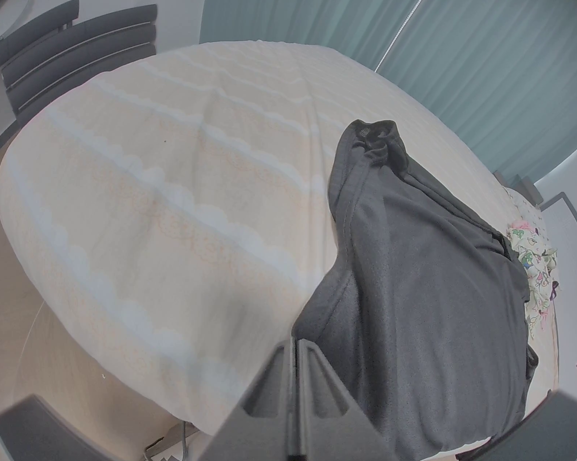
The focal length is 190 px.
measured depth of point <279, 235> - 13.0 centimeters
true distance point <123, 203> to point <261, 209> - 9.8 centimeters
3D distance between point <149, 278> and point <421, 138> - 56.2 centimeters
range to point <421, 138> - 38.3 centimeters
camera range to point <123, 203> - 10.5 centimeters
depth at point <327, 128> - 22.8 centimeters
